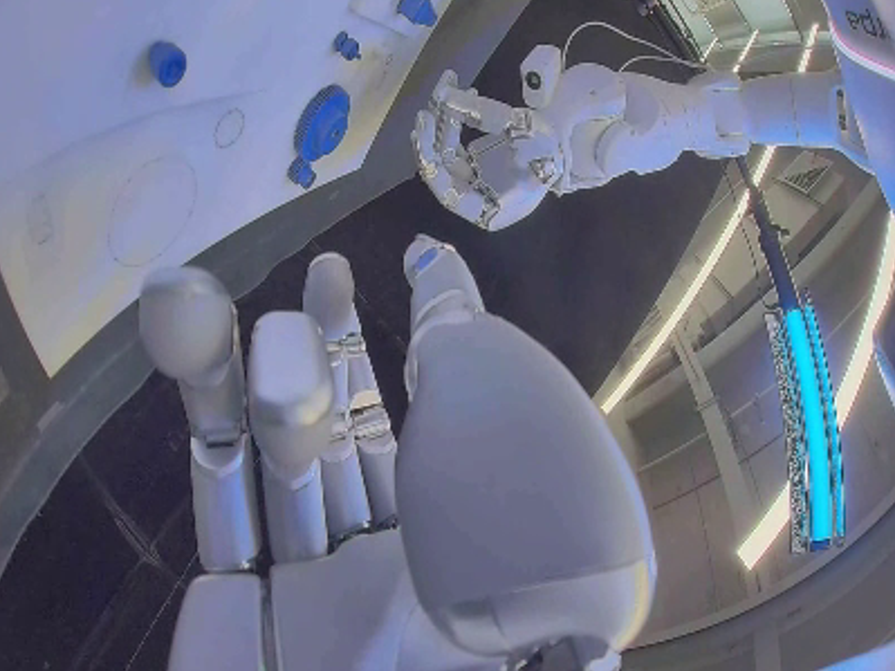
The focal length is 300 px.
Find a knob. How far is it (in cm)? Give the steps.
Location: (319, 122)
Edges: (305, 161), (341, 88)
Apparent size = sqrt((341 - 305)^2 + (161 - 88)^2) = 81 px
Real size: about 6.0 cm
Distance from the camera = focal length * real size / apparent size = 300 * 6.0 / 81 = 22.2 cm
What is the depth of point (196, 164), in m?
0.144
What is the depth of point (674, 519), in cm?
208.4
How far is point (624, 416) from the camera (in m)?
3.006
